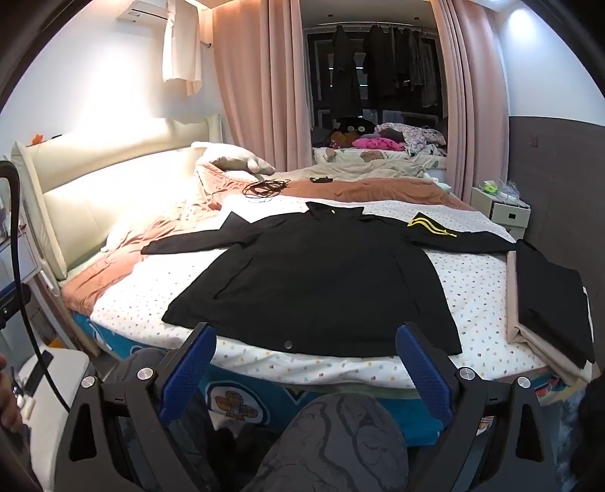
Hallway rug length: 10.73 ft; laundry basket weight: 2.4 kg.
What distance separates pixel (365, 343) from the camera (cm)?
36.3
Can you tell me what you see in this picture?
A black long-sleeved garment is spread out on a bed with a dotted white sheet, with two gripper arms in front, folded fabric to the right, and pink curtains and hanging clothes behind.
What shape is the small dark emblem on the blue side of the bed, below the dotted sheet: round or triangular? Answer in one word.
Round
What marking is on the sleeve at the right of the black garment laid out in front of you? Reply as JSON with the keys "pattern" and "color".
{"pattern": "stripes", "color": "yellow"}
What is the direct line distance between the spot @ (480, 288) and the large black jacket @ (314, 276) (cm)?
42.5
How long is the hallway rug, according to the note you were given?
10.73 ft
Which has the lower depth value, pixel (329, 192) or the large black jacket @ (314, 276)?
large black jacket @ (314, 276)
